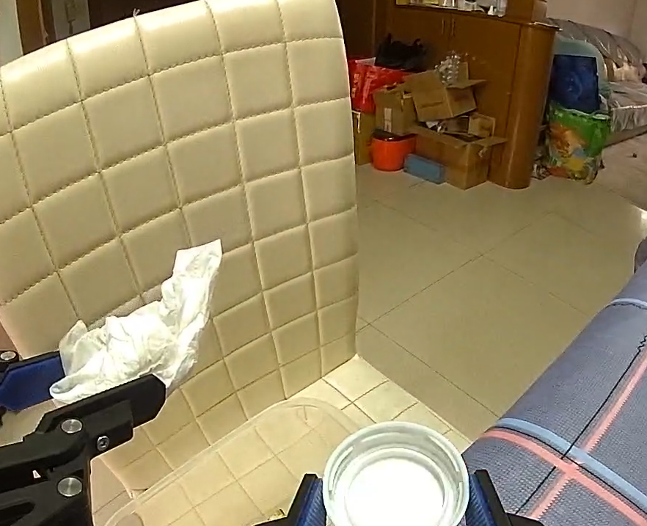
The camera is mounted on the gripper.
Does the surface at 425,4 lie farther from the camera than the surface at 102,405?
Yes.
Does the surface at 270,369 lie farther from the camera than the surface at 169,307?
Yes.
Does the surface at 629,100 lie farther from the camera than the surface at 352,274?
Yes.
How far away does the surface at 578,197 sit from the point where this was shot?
~209.0 centimeters.
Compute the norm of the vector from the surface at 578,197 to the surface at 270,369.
~212.4 centimeters.
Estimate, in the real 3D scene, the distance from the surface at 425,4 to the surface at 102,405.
~252.2 centimeters.
